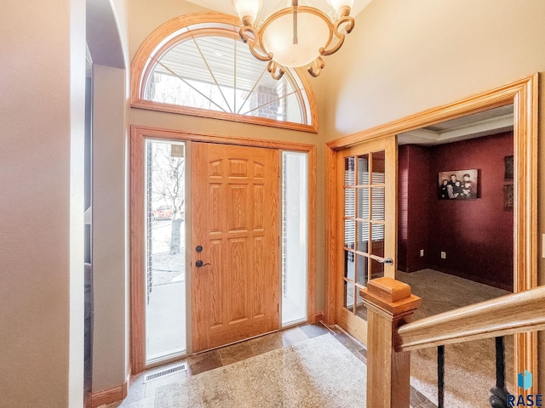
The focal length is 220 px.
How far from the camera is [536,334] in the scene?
3.85ft

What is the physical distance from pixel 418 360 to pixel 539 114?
2142 mm

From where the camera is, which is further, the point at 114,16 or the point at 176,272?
the point at 176,272

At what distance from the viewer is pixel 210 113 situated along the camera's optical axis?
7.02 ft

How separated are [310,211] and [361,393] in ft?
5.51

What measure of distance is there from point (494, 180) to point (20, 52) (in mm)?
5353

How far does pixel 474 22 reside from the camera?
55.0 inches

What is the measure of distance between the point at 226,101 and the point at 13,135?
200cm

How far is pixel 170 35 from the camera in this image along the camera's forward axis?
207 cm

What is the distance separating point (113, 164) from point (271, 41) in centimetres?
138

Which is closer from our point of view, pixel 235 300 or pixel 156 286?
pixel 235 300

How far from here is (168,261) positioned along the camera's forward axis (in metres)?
2.84

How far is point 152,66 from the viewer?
6.76ft

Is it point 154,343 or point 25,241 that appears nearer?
point 25,241

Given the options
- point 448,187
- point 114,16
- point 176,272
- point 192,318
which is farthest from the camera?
point 448,187

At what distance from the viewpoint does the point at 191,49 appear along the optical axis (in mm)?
2225

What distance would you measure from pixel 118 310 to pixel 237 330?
1.16m

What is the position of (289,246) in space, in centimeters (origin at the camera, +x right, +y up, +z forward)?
(25, -62, 318)

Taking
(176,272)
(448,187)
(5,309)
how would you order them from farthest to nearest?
(448,187)
(176,272)
(5,309)

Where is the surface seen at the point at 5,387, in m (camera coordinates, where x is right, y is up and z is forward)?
(-0.58, -0.40, 0.48)

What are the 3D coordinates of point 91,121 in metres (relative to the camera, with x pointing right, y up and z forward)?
(-1.33, 0.61, 1.62)

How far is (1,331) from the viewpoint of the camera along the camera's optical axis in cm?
48

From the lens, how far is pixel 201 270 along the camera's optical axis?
7.16ft
